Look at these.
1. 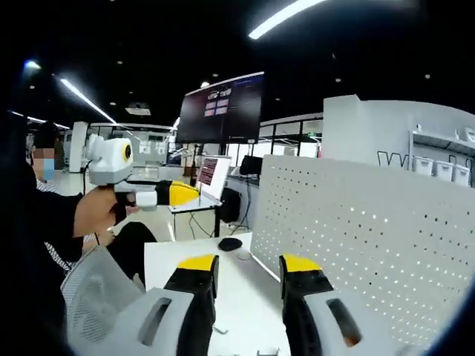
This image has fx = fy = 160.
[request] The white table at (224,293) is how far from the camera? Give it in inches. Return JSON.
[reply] {"answer_in": 13.3}
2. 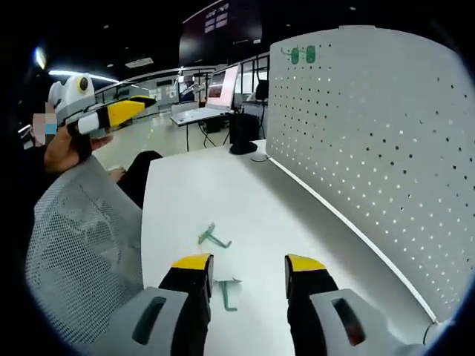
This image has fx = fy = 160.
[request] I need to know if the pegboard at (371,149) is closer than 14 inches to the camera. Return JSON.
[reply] {"answer": true}
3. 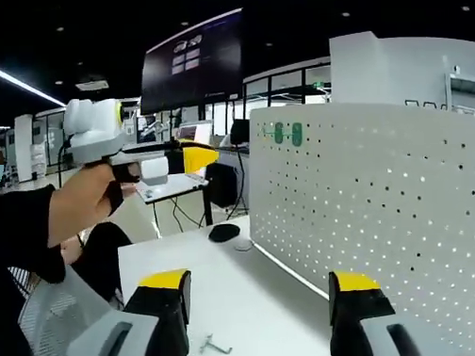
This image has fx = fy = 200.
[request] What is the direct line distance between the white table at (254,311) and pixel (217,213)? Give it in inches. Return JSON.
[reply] {"answer_in": 90.5}
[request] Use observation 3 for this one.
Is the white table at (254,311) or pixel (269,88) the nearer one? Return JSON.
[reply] {"answer": "white table at (254,311)"}
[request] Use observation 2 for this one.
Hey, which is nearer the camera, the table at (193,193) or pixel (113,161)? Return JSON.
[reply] {"answer": "table at (193,193)"}
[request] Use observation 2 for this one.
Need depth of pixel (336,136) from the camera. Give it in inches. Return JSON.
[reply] {"answer_in": 9.9}
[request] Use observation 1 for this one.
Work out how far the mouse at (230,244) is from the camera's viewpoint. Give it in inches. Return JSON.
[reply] {"answer_in": 23.3}
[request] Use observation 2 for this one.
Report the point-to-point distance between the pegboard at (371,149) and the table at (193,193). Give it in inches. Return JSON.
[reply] {"answer_in": 14.4}
